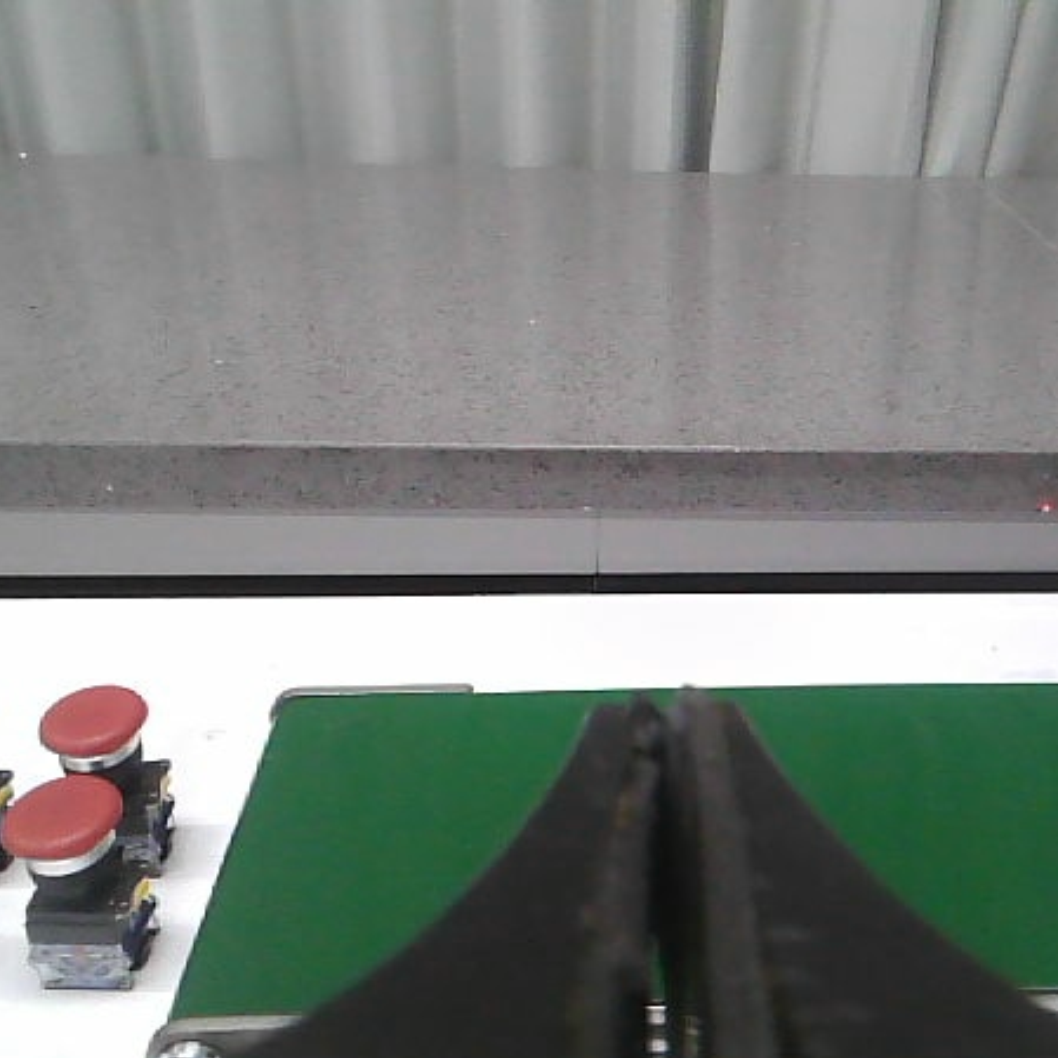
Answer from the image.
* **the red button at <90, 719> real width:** 38 mm
